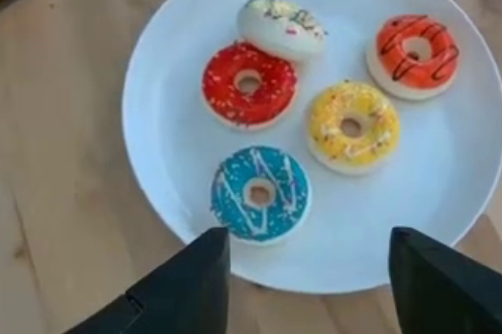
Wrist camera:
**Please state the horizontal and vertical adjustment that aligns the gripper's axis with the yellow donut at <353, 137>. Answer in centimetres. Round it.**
3 centimetres right, 2 centimetres down

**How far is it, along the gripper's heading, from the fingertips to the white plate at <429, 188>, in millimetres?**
151 millimetres

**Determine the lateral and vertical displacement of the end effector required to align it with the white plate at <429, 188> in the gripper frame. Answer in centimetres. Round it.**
7 centimetres right, 5 centimetres down

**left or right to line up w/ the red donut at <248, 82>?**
left

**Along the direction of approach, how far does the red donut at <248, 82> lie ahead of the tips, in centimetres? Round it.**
18 centimetres

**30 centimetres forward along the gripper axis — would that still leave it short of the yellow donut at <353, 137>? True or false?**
false

